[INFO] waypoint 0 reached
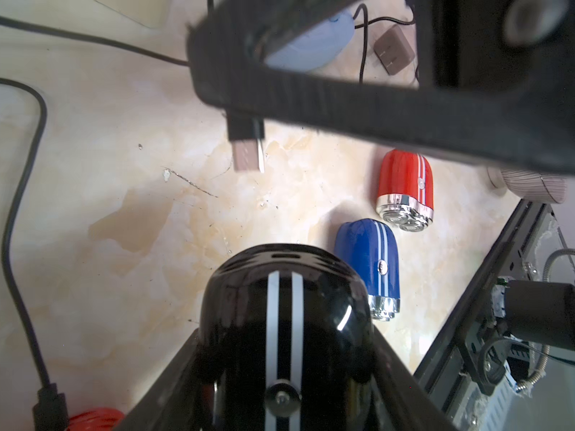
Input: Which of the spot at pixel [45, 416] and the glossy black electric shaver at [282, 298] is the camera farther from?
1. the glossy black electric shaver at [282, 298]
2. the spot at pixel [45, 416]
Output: 2.
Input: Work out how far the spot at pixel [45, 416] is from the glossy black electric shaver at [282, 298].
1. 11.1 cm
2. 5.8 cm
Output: 1.
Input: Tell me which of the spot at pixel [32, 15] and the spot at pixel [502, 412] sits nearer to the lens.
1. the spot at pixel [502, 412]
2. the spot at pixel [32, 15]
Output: 2.
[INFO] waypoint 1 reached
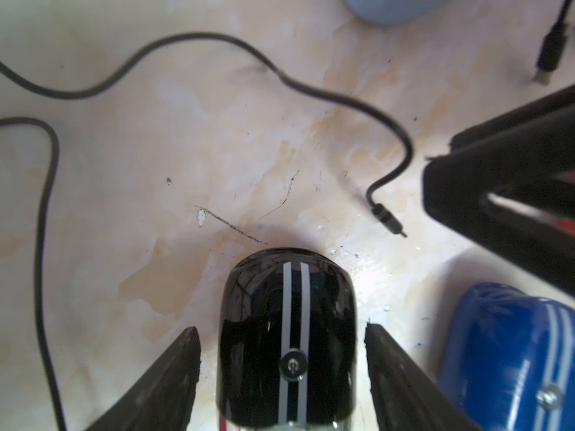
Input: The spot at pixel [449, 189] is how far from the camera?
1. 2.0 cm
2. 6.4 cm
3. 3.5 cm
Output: 2.
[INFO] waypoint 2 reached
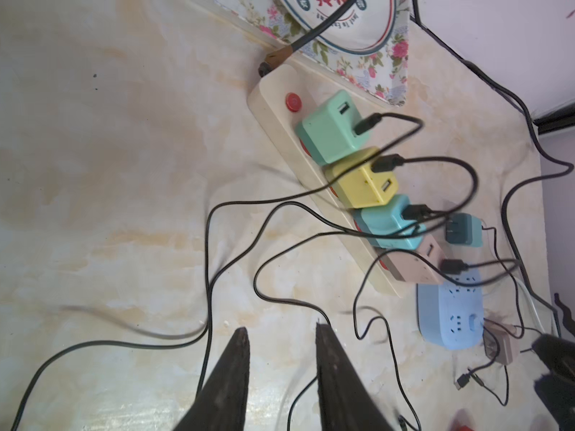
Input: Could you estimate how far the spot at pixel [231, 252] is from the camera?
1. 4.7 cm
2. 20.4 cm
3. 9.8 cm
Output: 2.
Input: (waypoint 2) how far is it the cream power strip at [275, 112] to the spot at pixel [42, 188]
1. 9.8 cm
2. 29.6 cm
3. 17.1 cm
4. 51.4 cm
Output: 3.
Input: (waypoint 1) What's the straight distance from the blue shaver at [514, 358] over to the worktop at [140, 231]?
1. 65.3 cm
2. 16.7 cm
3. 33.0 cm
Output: 2.
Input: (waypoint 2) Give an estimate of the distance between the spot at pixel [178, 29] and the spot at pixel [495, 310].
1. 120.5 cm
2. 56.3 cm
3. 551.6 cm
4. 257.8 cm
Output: 2.
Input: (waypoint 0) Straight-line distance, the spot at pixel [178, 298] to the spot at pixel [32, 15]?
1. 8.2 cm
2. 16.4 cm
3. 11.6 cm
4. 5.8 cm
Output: 2.
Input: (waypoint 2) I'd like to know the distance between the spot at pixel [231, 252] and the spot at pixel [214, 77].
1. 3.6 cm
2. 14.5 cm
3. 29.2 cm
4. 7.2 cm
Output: 2.
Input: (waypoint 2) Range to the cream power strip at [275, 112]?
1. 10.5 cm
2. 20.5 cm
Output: 2.
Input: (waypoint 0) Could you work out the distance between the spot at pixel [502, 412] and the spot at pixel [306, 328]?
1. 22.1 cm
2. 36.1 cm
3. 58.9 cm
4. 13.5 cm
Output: 2.
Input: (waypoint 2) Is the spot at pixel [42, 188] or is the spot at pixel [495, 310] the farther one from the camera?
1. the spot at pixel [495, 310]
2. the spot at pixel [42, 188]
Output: 1.
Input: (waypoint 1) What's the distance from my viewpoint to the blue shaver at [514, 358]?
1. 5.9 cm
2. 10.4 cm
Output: 2.
